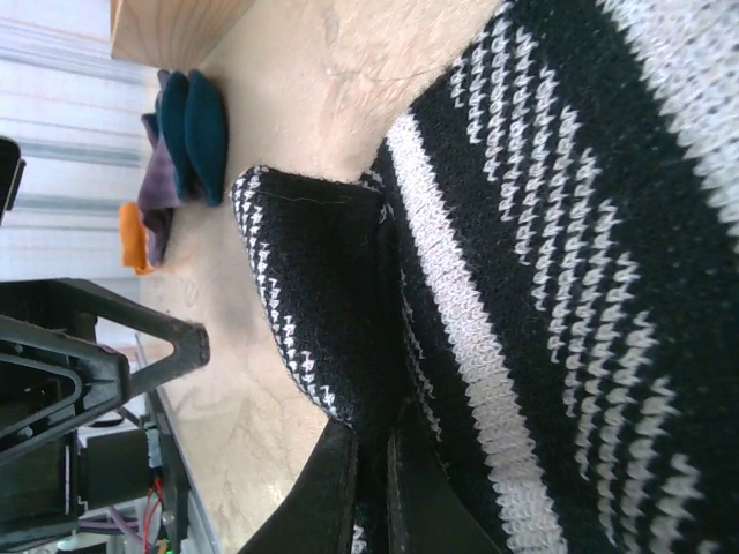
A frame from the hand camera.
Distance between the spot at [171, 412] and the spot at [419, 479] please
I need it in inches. 16.3 inches
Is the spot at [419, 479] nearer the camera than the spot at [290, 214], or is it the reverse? the spot at [419, 479]
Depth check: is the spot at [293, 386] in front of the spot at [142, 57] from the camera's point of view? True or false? true
